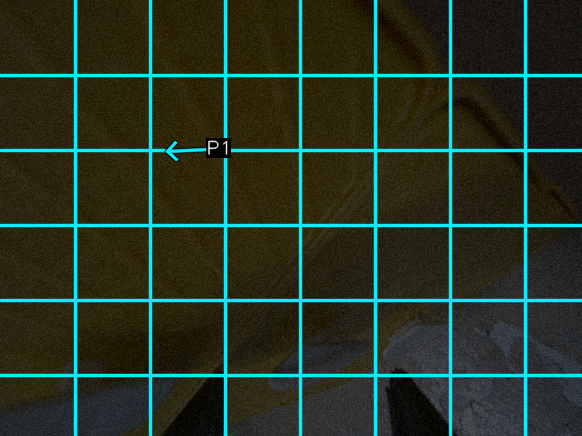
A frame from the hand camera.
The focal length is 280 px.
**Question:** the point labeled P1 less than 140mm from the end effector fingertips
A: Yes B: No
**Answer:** A

